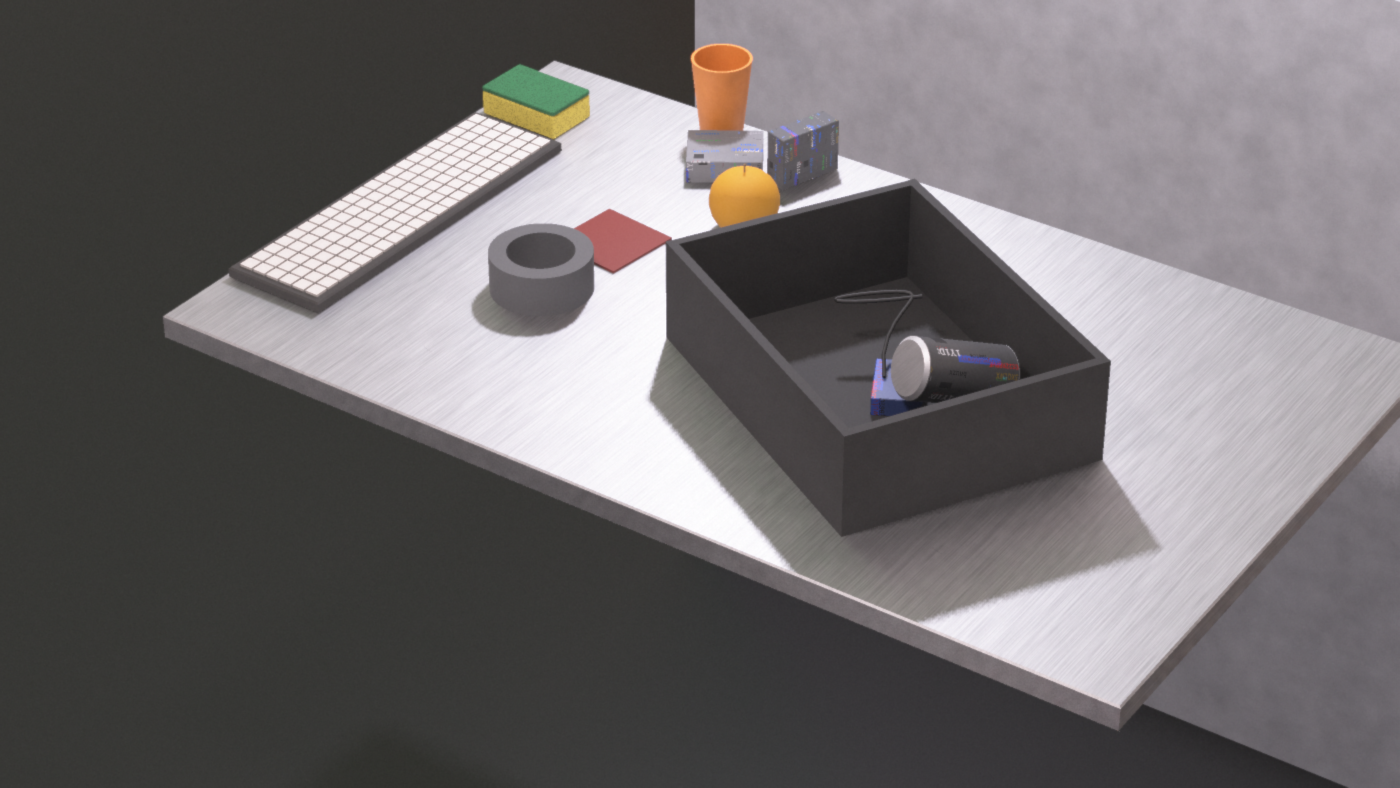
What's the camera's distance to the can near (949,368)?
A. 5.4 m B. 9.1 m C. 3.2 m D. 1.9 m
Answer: C.
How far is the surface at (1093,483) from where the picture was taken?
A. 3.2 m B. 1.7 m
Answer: A.
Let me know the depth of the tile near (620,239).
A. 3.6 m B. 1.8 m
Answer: A.
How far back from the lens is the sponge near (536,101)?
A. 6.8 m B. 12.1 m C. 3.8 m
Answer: C.
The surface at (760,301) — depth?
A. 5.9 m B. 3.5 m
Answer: B.
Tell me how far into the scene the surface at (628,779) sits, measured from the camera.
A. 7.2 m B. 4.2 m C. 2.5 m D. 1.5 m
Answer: B.
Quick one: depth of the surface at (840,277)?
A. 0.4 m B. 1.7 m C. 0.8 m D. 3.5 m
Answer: D.
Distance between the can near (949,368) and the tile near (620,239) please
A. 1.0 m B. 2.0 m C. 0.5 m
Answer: C.
